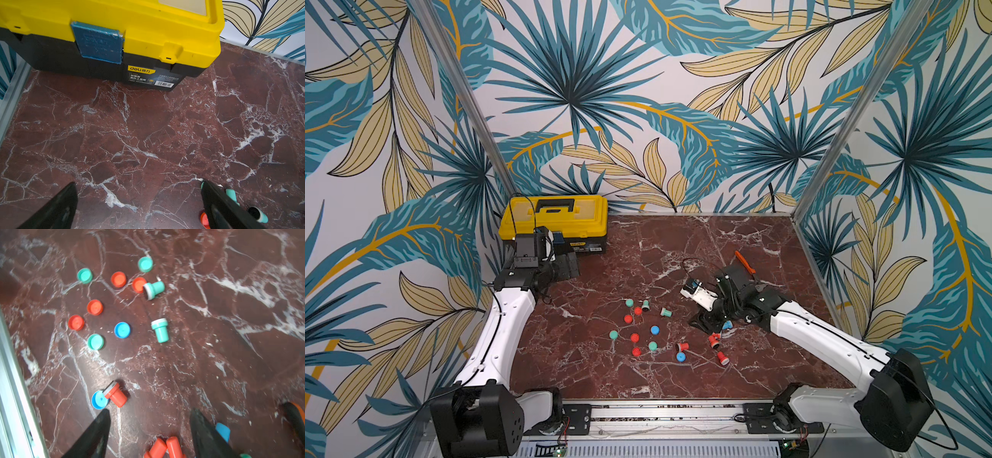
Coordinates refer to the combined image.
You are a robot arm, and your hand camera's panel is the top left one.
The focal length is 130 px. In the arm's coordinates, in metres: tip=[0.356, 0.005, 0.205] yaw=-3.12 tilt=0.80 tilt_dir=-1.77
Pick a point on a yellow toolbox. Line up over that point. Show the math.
Yellow toolbox: at (135, 30)
Spot straight below the gripper: (121, 167)
Error right in the image ~ 0.001 m
Error up in the image ~ 0.169 m
Image right, in the arm's axes = (cos(yaw), sin(yaw)) = (cos(-3.12), sin(-3.12)) = (-1.000, -0.022)
Image up, in the arm's axes = (-sin(yaw), cos(yaw)) = (0.022, -1.000)
Move = error right * image right + error up * image up = 0.001 * (-1.000, -0.022) + 0.169 * (0.022, -1.000) = (0.003, -0.169) m
New position = tip + move = (0.356, 0.005) + (0.003, -0.169) = (0.359, -0.164) m
Distance to move = sqrt(0.003**2 + (-0.169)**2) = 0.169 m
Already lined up (within 0.02 m)? 0.169 >= 0.02, so no
